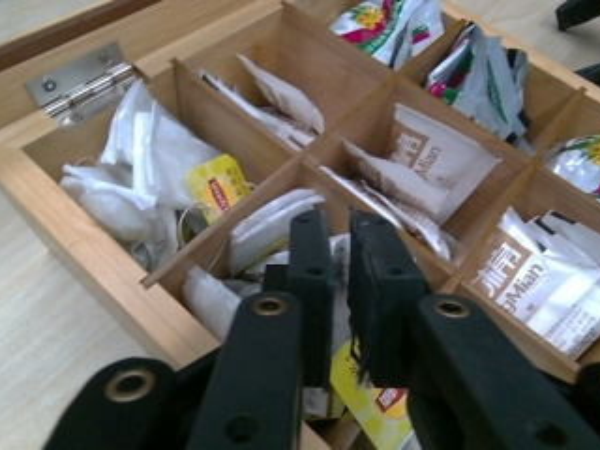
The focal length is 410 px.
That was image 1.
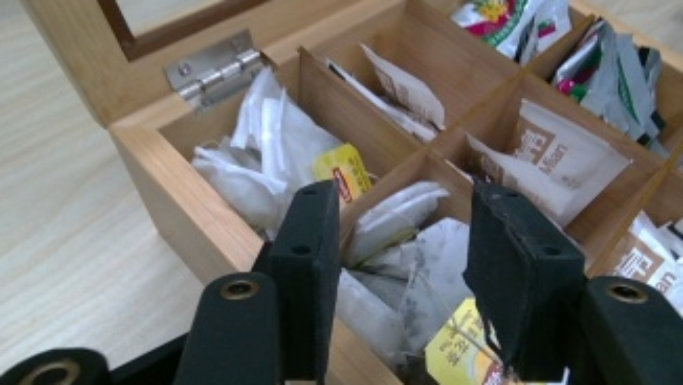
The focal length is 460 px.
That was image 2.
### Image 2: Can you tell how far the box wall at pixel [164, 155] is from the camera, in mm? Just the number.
157

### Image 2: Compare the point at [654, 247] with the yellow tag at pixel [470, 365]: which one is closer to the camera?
yellow tag at pixel [470, 365]

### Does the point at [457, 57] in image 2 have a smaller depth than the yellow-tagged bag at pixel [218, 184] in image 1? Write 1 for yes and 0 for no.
0

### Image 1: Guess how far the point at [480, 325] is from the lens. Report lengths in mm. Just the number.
67

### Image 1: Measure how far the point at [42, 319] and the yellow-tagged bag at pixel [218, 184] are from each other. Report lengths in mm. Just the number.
105

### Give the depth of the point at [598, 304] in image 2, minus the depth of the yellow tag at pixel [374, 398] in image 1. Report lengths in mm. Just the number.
-28

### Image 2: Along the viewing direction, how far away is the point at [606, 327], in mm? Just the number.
61

